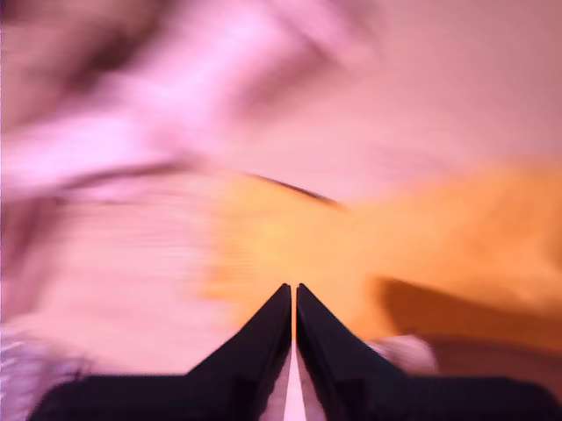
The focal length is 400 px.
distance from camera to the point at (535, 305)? I'd say 18 centimeters.
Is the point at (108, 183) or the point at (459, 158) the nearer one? Going with the point at (459, 158).
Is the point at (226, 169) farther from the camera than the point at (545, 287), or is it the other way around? The point at (226, 169) is further away.
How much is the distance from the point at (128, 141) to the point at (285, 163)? They're about 11 centimeters apart.
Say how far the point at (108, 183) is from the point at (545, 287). Somewhere around 29 centimeters.
